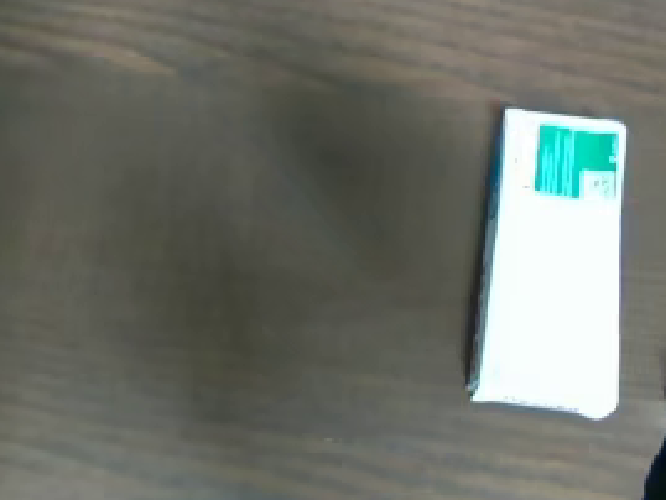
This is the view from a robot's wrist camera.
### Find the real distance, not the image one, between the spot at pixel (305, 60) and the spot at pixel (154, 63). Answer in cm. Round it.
Looks like 7 cm.

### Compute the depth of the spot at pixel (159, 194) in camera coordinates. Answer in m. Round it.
About 0.35 m from the camera.

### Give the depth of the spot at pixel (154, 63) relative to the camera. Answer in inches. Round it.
Maybe 14 in.

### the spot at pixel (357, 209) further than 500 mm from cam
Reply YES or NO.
NO

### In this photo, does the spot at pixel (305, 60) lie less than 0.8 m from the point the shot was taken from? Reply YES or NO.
YES

